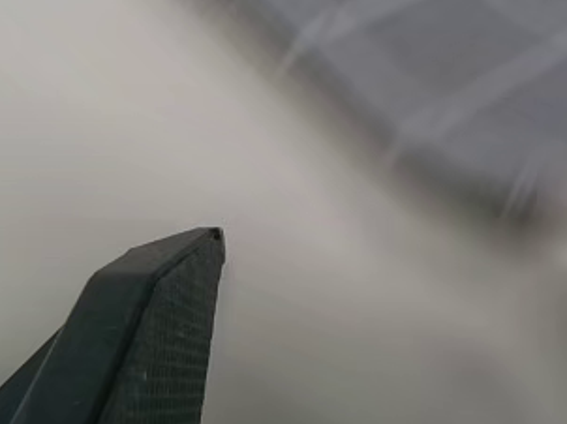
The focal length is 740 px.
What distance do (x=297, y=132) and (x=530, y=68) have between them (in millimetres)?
49

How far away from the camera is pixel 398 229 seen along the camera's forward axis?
0.410 ft

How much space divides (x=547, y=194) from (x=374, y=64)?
44 millimetres

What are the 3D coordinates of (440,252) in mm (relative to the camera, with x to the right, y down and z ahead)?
(26, 7, 122)

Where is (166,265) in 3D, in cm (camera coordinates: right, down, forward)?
(-1.2, 0.6, 8.1)

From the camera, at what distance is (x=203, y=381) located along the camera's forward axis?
0.087 meters

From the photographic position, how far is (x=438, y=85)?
14.1 centimetres

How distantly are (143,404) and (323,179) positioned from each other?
68 mm

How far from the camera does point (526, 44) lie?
0.498 ft

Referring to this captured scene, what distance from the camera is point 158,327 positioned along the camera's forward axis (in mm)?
75

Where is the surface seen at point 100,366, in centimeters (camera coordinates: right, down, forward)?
(-1.6, 1.3, 6.6)

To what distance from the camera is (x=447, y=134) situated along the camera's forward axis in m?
0.131

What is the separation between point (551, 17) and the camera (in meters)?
0.159

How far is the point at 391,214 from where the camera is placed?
0.128 meters

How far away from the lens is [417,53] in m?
0.148

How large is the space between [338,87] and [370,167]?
1.8 centimetres

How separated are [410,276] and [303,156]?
0.106 ft

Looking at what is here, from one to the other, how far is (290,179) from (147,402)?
2.52 inches
